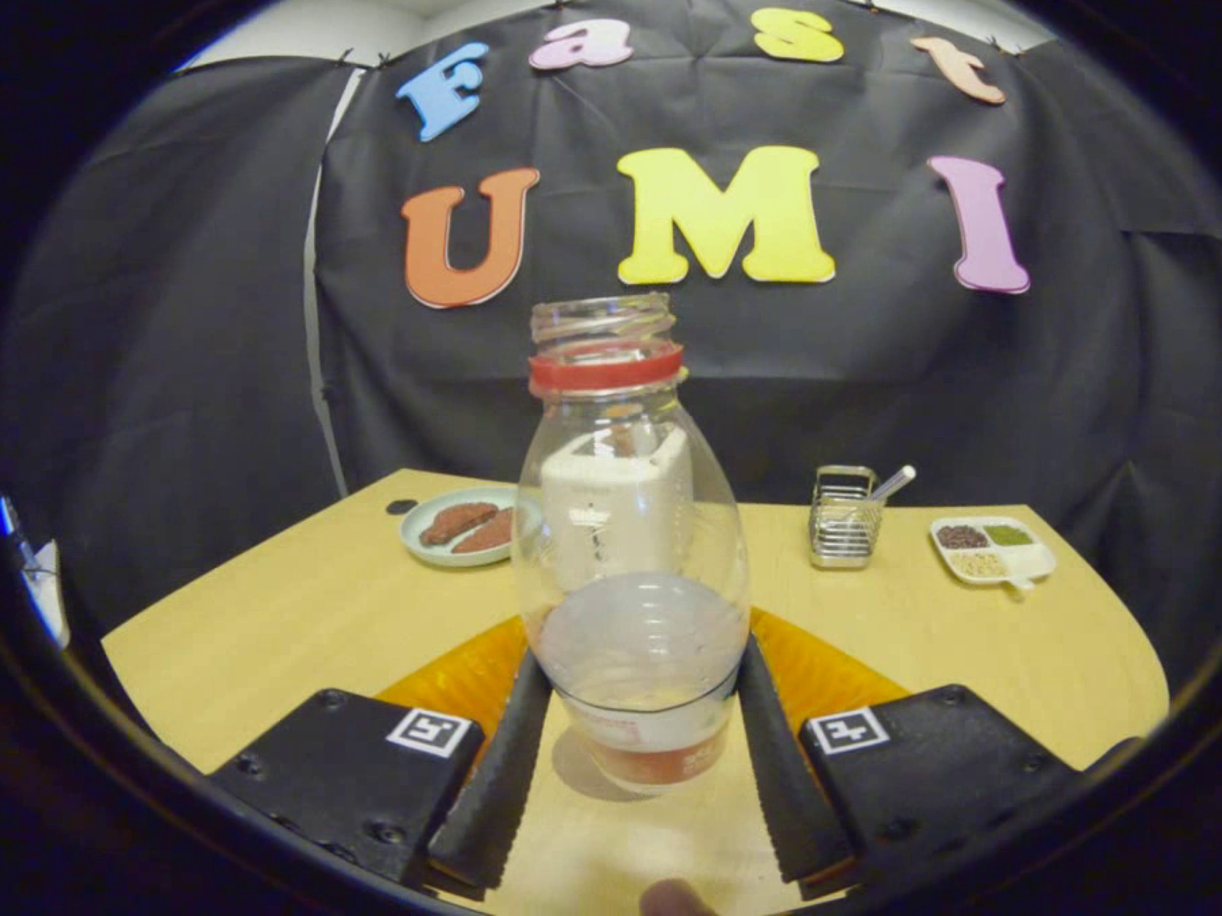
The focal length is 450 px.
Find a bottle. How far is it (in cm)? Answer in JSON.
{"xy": [631, 560], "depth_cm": 9.1}
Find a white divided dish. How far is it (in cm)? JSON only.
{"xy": [987, 564], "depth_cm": 37.3}
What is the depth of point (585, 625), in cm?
9.3
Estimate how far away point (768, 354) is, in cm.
63.9
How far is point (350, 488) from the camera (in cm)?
98.6
